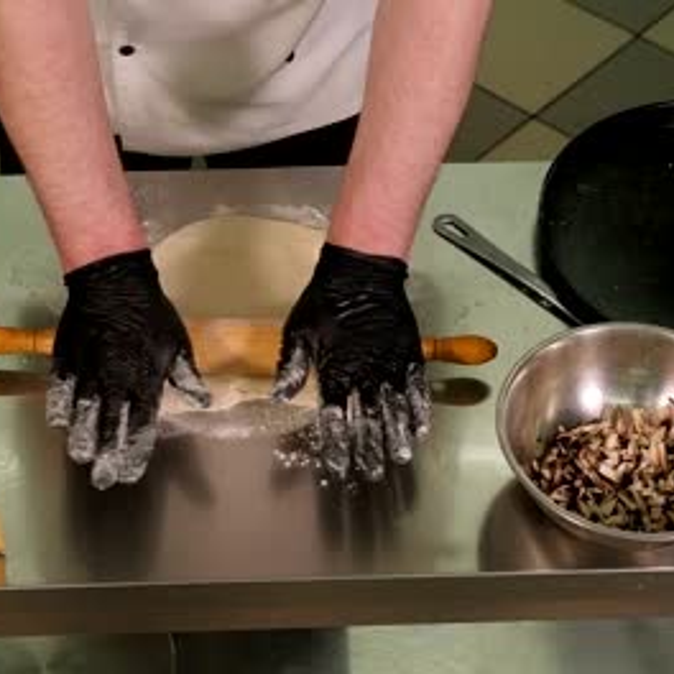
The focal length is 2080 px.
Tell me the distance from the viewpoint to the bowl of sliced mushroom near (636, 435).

It's 160.3 centimeters away.

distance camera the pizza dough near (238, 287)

Its depth is about 175.3 centimeters.

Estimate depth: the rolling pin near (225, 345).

Depth: 165.5 centimeters.

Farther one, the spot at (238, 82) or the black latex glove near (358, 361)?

I think the spot at (238, 82).

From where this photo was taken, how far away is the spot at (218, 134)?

Around 200.6 centimeters.

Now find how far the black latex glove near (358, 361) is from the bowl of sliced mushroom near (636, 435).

Somewhere around 22.2 centimeters.

